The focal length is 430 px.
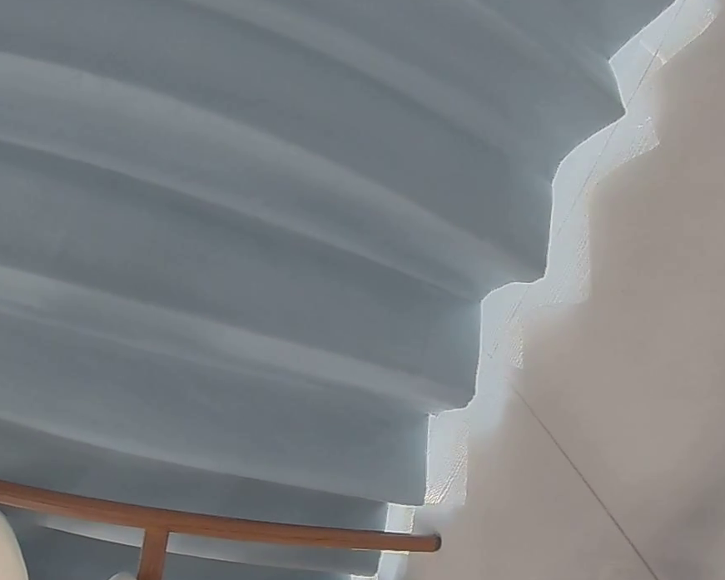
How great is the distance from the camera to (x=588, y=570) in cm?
29.3

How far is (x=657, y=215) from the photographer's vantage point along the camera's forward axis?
1.240 feet

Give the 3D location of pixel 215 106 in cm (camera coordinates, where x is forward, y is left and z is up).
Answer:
(40.2, 13.8, 17.0)

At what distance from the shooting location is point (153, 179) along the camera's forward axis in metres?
0.501

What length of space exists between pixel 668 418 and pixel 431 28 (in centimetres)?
44.6

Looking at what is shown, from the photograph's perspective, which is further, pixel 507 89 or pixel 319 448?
pixel 319 448

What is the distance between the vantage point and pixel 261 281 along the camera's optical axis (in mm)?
497

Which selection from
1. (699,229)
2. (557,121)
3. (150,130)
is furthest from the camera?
(557,121)

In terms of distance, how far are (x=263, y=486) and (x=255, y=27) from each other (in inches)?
24.11

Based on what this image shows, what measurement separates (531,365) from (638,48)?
1.493 ft

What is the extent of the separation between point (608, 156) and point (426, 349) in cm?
33.5

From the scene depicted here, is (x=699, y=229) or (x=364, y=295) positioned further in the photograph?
(x=364, y=295)

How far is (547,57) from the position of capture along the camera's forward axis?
423mm

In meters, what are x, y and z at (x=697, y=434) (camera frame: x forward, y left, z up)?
(0.251, -0.253, -0.099)

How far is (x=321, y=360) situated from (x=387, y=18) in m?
0.375

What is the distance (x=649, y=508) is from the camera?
0.866ft

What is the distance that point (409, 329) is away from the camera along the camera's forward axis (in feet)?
1.757

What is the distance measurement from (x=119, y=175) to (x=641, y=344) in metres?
0.584

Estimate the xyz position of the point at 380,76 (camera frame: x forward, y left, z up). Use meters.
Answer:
(0.484, -0.013, 0.240)

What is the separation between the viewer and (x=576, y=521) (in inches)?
13.06

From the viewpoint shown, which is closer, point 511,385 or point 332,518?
point 511,385

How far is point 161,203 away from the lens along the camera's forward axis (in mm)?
497

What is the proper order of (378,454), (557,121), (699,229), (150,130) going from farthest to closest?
1. (378,454)
2. (557,121)
3. (150,130)
4. (699,229)
